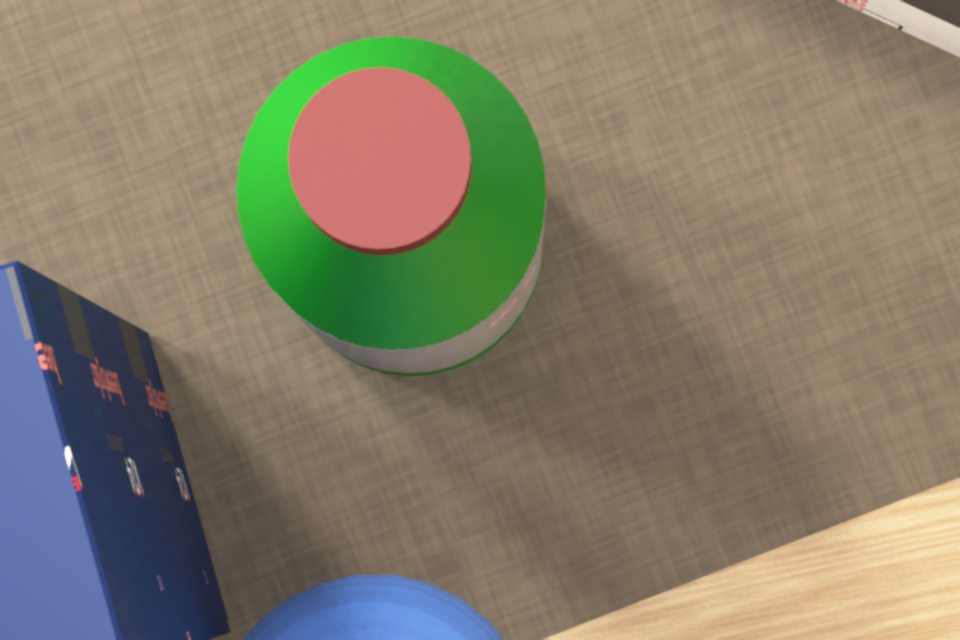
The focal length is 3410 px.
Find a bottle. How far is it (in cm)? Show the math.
Location: (396, 203)
Opposite edges: (292, 310), (510, 92)
Size in the image = √((510 − 292)² + (310 − 92)²) = 308 px
Actual size ≈ 5.5 cm
Depth = focal length × actual size ÷ size in the image = 3410 × 5.5 ÷ 308 = 60.9 cm
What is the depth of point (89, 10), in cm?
73.5
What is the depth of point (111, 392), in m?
0.62
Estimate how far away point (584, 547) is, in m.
0.73
